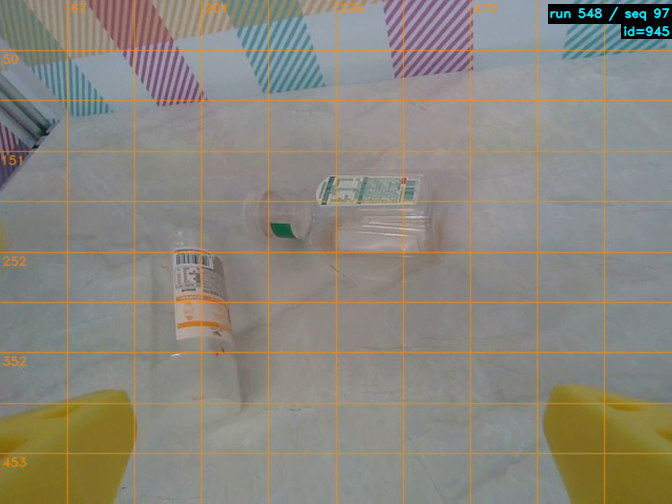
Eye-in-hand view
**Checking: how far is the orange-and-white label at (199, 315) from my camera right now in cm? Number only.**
28.9

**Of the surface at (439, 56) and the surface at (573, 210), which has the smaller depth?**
surface at (573, 210)

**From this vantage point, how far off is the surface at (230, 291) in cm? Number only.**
35.9

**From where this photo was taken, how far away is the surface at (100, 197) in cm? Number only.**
49.4

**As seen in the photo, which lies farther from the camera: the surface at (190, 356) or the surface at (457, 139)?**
surface at (457, 139)

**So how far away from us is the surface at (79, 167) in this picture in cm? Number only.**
54.6

